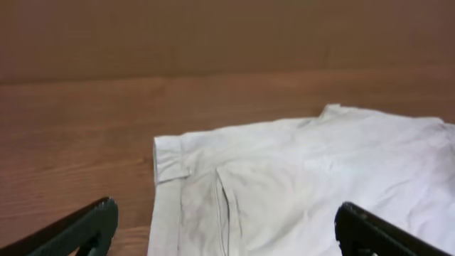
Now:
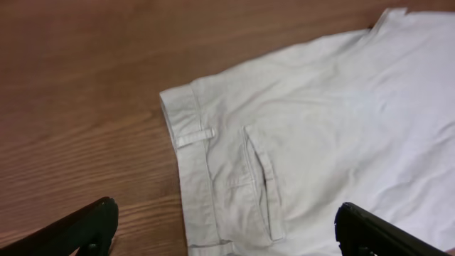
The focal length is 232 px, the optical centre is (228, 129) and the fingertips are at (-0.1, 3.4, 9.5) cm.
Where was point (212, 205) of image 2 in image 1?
[177, 231]
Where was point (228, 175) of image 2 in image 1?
[197, 206]
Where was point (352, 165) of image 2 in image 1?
[306, 207]
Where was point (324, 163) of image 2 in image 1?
[282, 203]
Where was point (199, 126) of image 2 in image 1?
[179, 167]
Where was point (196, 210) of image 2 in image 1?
[162, 236]
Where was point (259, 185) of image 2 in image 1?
[223, 215]
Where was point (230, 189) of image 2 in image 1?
[197, 218]
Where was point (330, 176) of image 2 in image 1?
[287, 215]
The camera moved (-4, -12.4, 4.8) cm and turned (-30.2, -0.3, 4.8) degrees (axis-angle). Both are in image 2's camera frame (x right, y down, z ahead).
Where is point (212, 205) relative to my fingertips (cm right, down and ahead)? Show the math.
In image 1: (177, 231)
Lens distortion: small
Corrected for the turn = (177, 231) rotated by (30.2, 0.3, -4.8) degrees = (185, 106)
Parallax in y = 106 − 205 = -99 px
Pixels from centre = 106 − 129 = -23 px
Depth = (focal length × move down − pixels from centre × move ahead) / parallax = (232 × (-12.4) − (-23) × 4.8) / (-99) = (-2876.8 − (-110.4)) / (-99) = -2766.4 / (-99) = 27.9 cm
Right of the camera = (x − centre x) × depth / focal length = (212 − 228) × 27.9 / 232 = -1.9 cm
Down from the camera = (y − centre y) × depth / focal length = (205 − 129) × 27.9 / 232 = 9.1 cm
Offset = (right, down, depth) − fingertips = (-1.9, 9.1, 27.9) − (-0.1, 3.4, 9.5) = (-1.8, 5.7, 18.4) cm
Would closing now pinch that exact spot? no
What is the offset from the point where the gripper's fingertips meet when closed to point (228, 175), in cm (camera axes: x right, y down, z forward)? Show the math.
In image 1: (197, 206)
Lens distortion: small
Corrected for the turn = (197, 206) rotated by (30.2, 0.3, -4.8) degrees = (200, 83)
Parallax in y = 83 − 175 = -92 px
Pixels from centre = 83 − 129 = -46 px
Depth = (focal length × move down − pixels from centre × move ahead) / parallax = (232 × (-12.4) − (-46) × 4.8) / (-92) = (-2876.8 − (-220.8)) / (-92) = -2656 / (-92) = 28.9 cm
Right of the camera = (x − centre x) × depth / focal length = (228 − 228) × 28.9 / 232 = 0.0 cm
Down from the camera = (y − centre y) × depth / focal length = (175 − 129) × 28.9 / 232 = 5.7 cm
Offset = (right, down, depth) − fingertips = (0.0, 5.7, 28.9) − (-0.1, 3.4, 9.5) = (0.1, 2.3, 19.4) cm
Would closing now pinch that exact spot? no
